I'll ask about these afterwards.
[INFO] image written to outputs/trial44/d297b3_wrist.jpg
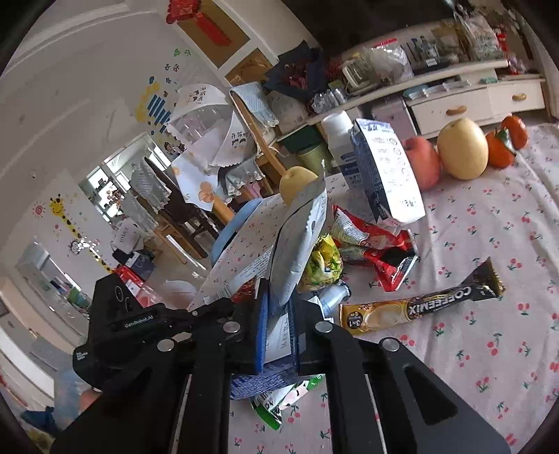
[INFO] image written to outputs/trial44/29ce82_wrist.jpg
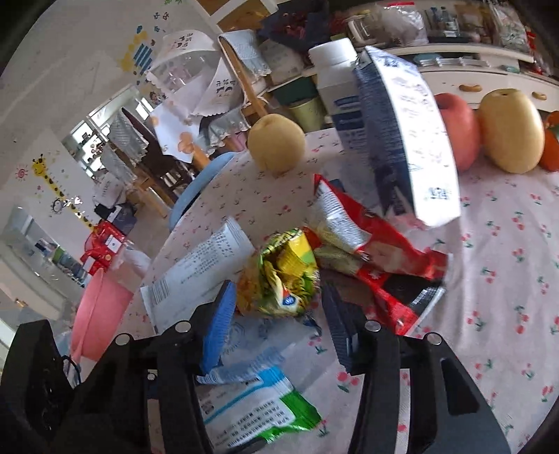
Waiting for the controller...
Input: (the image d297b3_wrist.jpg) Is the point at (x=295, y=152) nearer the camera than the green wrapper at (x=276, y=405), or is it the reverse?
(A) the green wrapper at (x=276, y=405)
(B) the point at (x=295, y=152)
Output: (A) the green wrapper at (x=276, y=405)
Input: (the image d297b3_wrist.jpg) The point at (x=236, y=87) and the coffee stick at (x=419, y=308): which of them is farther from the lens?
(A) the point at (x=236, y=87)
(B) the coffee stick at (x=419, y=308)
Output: (A) the point at (x=236, y=87)
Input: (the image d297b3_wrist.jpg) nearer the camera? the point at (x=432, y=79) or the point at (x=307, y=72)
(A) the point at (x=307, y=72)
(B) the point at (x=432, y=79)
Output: (B) the point at (x=432, y=79)
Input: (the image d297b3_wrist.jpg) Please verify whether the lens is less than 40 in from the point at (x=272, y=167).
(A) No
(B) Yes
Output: (A) No
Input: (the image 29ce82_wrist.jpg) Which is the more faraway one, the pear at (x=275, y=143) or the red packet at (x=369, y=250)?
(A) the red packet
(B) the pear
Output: (B) the pear
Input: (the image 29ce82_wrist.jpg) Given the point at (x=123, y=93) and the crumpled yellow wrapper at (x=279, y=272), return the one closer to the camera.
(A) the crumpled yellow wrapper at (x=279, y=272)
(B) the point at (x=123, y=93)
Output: (A) the crumpled yellow wrapper at (x=279, y=272)
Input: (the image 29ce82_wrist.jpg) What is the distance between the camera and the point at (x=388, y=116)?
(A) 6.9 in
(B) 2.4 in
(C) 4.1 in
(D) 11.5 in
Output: (C) 4.1 in
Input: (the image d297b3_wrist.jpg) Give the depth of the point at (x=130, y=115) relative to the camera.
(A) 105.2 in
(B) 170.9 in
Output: (A) 105.2 in
